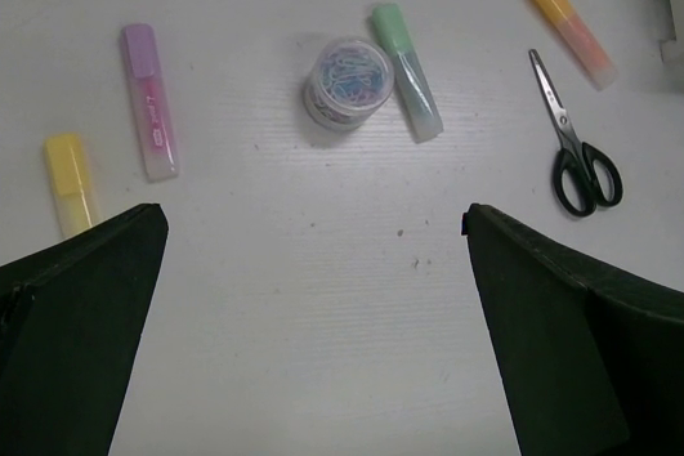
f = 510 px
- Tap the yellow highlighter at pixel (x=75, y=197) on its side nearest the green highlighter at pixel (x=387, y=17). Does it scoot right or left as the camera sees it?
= left
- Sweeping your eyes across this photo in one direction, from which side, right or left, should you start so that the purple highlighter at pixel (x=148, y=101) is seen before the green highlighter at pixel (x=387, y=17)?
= left
